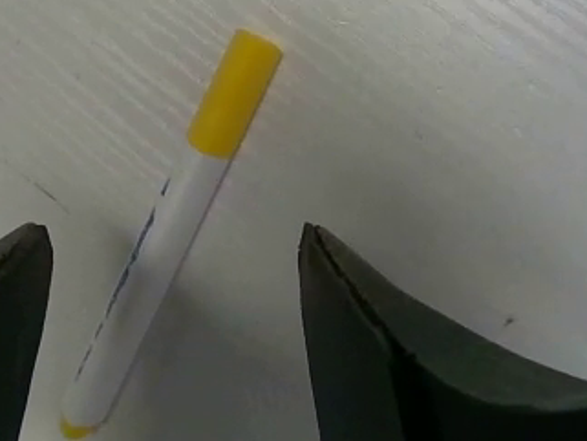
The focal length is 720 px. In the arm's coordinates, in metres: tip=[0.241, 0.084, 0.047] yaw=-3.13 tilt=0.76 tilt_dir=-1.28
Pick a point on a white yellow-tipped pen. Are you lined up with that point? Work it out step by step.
White yellow-tipped pen: at (225, 114)
Spot straight below the gripper: (215, 204)
Offset right in the picture ≈ 0.003 m
Offset up in the picture ≈ 0.024 m
Picture right, in the arm's axes = (cos(yaw), sin(yaw)) = (cos(-3.13), sin(-3.13)) = (-1.000, -0.012)
Picture up, in the arm's axes = (-sin(yaw), cos(yaw)) = (0.012, -1.000)
Move = offset right * picture right + offset up * picture up = 0.003 * (-1.000, -0.012) + 0.024 * (0.012, -1.000) = (-0.003, -0.024) m
New position = tip + move = (0.241, 0.084) + (-0.003, -0.024) = (0.238, 0.060) m
Length of the move = sqrt((-0.003)^2 + (-0.024)^2) = 0.024 m
Lined up (within 0.02 m)? 0.024 >= 0.02, so no
